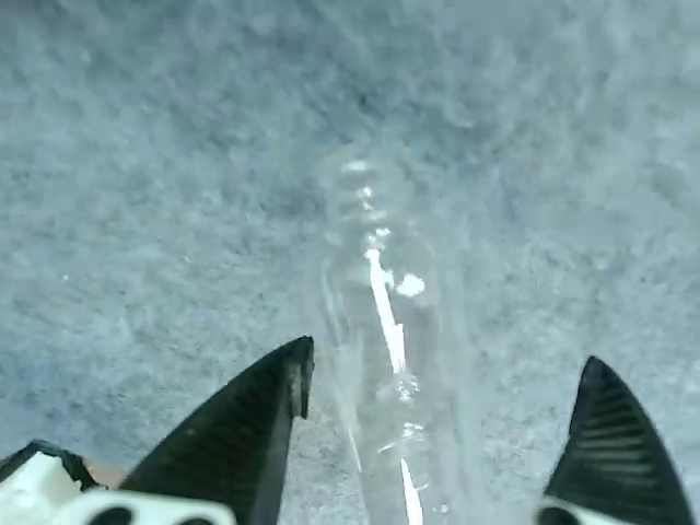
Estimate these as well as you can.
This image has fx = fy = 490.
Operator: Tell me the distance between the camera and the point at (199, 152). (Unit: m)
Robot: About 0.138 m.
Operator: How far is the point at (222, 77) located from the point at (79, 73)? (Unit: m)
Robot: About 0.039 m.
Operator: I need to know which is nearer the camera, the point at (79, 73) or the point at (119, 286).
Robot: The point at (79, 73).
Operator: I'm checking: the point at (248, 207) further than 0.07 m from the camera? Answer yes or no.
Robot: Yes.
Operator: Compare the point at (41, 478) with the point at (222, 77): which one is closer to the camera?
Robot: The point at (222, 77).
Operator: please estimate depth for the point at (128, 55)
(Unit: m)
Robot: About 0.128 m.
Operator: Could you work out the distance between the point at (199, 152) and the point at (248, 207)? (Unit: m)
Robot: About 0.020 m.
